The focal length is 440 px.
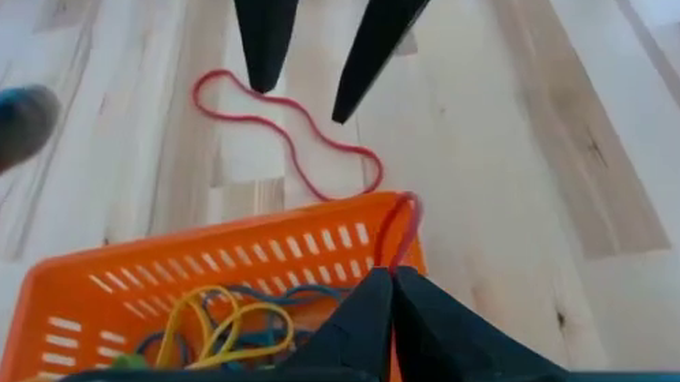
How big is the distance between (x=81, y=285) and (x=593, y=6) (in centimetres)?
32.6

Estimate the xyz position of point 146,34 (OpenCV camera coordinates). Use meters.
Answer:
(-0.149, -0.121, 0.352)

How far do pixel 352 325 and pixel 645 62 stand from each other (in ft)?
0.863

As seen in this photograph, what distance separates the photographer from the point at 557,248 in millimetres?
198

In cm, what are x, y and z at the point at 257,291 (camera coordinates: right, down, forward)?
(-3.7, 4.5, 19.7)

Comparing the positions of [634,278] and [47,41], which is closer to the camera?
[634,278]

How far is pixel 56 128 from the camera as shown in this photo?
1.021 feet

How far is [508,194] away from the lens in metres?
0.218

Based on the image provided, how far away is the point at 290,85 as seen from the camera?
0.291 m

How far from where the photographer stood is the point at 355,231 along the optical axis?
0.175 meters

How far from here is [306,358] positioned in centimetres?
6.2

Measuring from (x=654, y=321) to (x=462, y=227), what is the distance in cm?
8.8

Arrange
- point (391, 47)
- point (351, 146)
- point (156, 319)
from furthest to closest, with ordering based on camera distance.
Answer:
point (351, 146), point (156, 319), point (391, 47)

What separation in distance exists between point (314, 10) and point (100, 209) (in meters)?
0.199

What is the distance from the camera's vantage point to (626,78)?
243mm

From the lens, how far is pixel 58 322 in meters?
0.176

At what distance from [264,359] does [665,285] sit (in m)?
0.173

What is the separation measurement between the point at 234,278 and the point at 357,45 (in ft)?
0.389

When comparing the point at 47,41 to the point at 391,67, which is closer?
the point at 391,67

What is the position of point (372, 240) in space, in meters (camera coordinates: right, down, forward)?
(0.013, 0.021, 0.180)

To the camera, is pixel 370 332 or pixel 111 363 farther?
pixel 111 363

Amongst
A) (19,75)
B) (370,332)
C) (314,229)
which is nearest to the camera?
(370,332)

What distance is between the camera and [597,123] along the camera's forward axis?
9.09 inches
